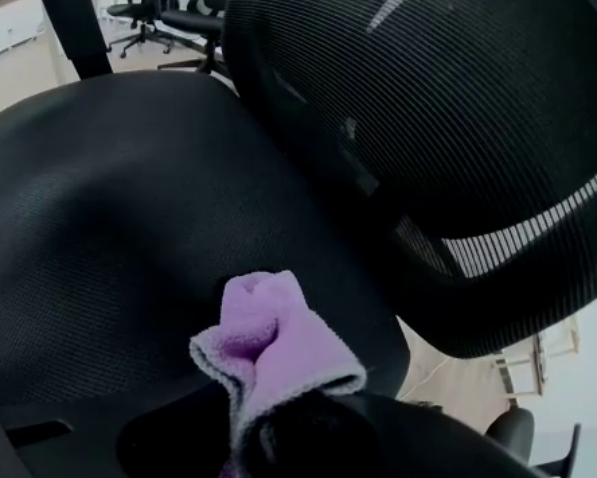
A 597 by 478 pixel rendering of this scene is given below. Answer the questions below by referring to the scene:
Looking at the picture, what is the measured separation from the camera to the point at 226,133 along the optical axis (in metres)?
0.22

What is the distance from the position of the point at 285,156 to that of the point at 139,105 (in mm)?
184

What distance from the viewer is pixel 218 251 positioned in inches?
5.36

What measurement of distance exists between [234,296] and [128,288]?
70mm

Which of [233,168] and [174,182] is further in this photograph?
[233,168]

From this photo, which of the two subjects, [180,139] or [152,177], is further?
[180,139]

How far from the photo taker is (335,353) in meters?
0.08

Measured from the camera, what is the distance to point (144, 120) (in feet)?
0.53

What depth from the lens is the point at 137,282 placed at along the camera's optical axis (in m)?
0.10

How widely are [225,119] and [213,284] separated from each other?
0.21 metres

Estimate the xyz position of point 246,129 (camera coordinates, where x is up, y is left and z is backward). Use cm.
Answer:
(13.9, 6.1, -24.1)

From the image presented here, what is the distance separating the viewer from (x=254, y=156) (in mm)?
219

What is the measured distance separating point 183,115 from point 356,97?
17.9 centimetres

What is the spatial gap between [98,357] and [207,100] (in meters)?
0.29

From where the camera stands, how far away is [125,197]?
0.404 ft

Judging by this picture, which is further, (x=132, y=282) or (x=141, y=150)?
(x=141, y=150)

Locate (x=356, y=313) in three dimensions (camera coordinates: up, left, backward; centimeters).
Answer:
(-6.1, -5.1, -16.6)

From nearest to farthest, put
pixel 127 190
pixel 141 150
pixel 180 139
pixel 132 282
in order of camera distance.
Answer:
pixel 132 282 < pixel 127 190 < pixel 141 150 < pixel 180 139

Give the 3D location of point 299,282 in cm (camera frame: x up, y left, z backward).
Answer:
(-3.2, -0.1, -15.2)

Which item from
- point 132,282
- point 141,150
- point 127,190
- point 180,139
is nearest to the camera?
point 132,282

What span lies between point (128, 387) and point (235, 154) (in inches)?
8.75

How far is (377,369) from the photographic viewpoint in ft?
0.46

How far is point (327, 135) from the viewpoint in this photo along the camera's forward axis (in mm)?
207
